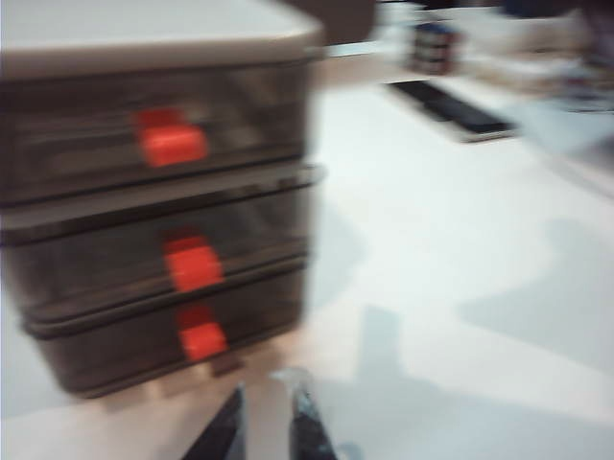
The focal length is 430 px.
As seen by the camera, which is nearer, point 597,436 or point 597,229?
point 597,436

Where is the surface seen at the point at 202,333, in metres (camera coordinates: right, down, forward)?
(-0.053, 0.048, 0.207)

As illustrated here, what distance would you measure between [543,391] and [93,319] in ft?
0.730

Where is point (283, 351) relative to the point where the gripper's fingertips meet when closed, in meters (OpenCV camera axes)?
(-0.008, 0.028, 0.144)

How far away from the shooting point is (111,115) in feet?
0.494

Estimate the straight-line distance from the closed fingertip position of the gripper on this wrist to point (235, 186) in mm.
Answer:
111

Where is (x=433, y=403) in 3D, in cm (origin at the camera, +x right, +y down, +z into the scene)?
(5.9, 8.6, 21.8)

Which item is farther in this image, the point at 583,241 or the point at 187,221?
the point at 583,241

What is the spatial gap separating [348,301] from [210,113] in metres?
0.152

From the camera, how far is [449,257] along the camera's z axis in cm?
31.6

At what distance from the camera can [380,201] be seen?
0.373 meters

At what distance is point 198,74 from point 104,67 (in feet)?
0.100

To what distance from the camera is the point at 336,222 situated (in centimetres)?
34.2

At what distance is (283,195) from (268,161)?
20 mm

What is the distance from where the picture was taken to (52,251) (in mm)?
167

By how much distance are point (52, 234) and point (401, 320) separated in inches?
7.39

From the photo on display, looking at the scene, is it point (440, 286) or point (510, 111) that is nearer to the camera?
point (440, 286)

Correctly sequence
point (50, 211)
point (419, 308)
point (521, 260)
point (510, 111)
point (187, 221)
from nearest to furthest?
1. point (50, 211)
2. point (187, 221)
3. point (419, 308)
4. point (521, 260)
5. point (510, 111)

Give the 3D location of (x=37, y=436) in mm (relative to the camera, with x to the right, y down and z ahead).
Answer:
(-123, 91, 193)

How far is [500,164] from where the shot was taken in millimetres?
447

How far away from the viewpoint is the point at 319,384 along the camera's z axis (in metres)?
0.223

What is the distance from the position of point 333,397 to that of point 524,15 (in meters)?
0.726

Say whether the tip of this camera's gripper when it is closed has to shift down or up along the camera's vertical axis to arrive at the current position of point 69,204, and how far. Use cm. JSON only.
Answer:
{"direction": "up", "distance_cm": 4.8}

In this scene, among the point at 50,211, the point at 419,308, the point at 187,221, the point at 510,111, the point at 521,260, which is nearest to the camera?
the point at 50,211

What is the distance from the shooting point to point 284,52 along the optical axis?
0.547 ft

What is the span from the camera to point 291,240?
0.713ft

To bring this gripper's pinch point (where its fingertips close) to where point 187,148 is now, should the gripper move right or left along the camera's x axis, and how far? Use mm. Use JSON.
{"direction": "left", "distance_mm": 35}
